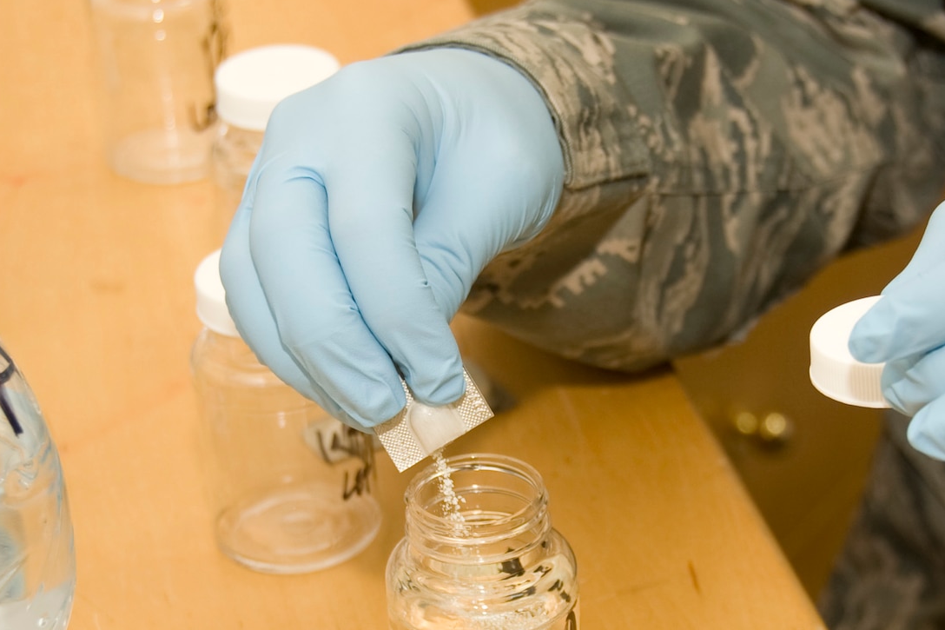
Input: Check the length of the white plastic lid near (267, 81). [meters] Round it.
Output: 0.04 meters
